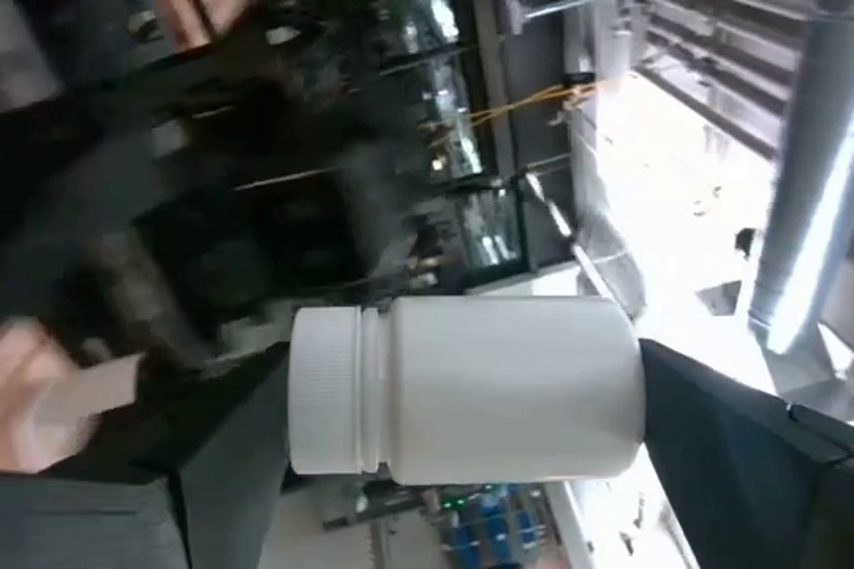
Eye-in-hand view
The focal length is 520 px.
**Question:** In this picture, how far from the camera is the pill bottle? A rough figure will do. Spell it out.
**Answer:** Ninety-seven millimetres.

